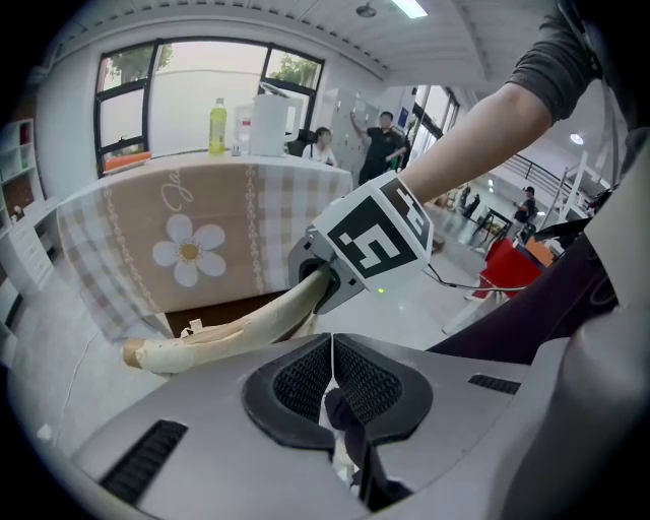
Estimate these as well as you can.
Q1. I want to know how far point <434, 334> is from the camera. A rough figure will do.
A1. about 899 millimeters

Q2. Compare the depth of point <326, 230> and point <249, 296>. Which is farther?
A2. point <249, 296>

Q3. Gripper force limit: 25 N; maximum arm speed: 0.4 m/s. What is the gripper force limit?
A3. The gripper force limit is 25 N.

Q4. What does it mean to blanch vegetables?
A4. Boil briefly, then cool in ice water.

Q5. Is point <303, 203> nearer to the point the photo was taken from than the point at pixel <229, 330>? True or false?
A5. false

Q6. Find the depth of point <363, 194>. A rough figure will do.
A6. about 92 millimeters

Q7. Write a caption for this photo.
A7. A person's arm reaches out with a marker cube in a bright room, seen from above a gripper.

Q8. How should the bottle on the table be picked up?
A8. Grip it gently around the middle and keep it upright so it doesn't tip or spill.

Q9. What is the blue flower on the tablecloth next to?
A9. The flower is white, beside checked fabric.

